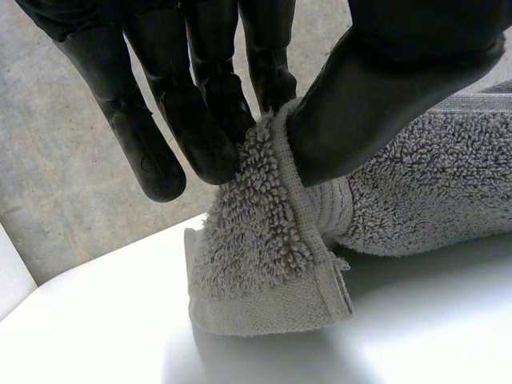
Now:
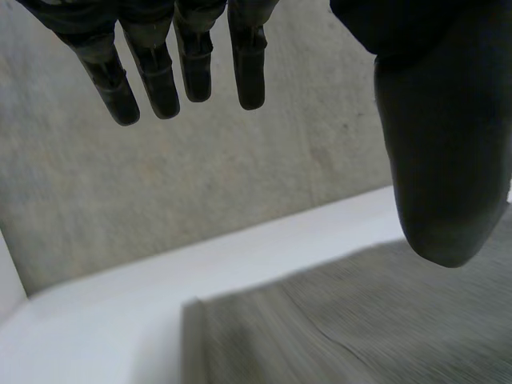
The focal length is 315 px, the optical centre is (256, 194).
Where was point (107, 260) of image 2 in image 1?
[110, 241]
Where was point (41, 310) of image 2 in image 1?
[49, 293]
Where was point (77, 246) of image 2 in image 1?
[78, 230]
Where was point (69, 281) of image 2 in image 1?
[75, 266]
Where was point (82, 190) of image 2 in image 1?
[74, 174]
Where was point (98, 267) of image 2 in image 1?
[102, 249]
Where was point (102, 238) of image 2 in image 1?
[101, 220]
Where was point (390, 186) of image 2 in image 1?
hidden
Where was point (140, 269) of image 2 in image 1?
[142, 245]
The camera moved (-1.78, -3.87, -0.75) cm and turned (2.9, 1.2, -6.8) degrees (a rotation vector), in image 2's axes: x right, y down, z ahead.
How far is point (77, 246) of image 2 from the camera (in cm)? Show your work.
In image 1: (78, 230)
Lens distortion: small
Corrected for the turn = (78, 230) rotated by (-2.9, -1.2, 6.8) degrees = (64, 225)
Disparity in y = 225 - 246 = -21 px
Pixels from centre = 225 - 194 = 31 px
Depth = (focal length * move down - pixels from centre * move ahead) / disparity = (315 * (-3.87) - 31 * (-0.75)) / (-21) = (-1219.05 - (-23.25)) / (-21) = -1195.8 / (-21) = 56.9 cm
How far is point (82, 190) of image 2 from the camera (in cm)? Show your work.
In image 1: (74, 174)
Lens distortion: small
Corrected for the turn = (74, 174) rotated by (-2.9, -1.2, 6.8) degrees = (69, 168)
Disparity in y = 168 - 190 = -22 px
Pixels from centre = 168 - 194 = -26 px
Depth = (focal length * move down - pixels from centre * move ahead) / disparity = (315 * (-3.87) - (-26) * (-0.75)) / (-22) = (-1219.05 - 19.5) / (-22) = -1238.55 / (-22) = 56.3 cm
